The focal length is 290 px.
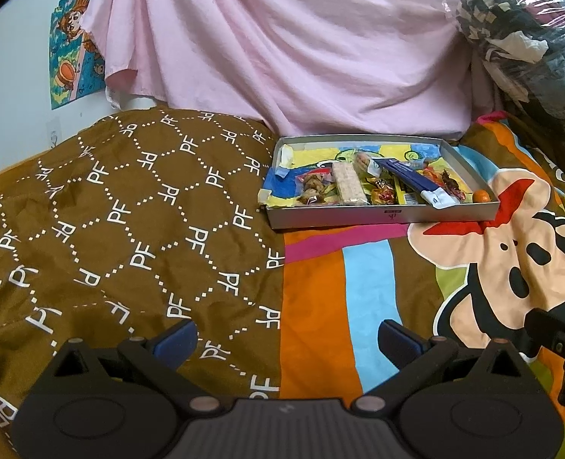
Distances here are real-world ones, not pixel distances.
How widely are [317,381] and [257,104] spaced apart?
1.657 feet

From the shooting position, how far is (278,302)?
305 mm

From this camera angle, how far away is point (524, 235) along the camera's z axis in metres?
0.30

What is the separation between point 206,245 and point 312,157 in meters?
0.30

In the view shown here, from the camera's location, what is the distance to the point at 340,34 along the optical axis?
507 mm

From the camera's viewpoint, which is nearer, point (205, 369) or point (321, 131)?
point (205, 369)

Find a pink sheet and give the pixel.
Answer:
[286, 57]

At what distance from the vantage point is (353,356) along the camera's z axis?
0.24 m

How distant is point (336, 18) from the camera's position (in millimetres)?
490

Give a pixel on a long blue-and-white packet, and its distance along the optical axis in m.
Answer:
(411, 176), 0.382 m

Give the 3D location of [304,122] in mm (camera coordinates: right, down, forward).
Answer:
(44, -222, 558)

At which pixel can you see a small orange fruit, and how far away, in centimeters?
(481,196), 34.2 centimeters

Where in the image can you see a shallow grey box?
[347,216]

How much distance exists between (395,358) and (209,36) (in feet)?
1.99

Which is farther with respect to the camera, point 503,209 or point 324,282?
point 503,209

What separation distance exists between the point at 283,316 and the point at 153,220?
0.19m

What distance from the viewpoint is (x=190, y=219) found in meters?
0.35

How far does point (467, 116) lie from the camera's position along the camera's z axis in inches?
21.44

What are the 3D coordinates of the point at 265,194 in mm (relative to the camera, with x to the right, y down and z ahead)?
(-22, -46, 369)

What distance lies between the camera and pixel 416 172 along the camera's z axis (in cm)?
39.0

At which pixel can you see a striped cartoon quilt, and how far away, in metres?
(514, 255), 0.294 metres

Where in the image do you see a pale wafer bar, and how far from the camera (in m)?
[347,183], 0.402 m
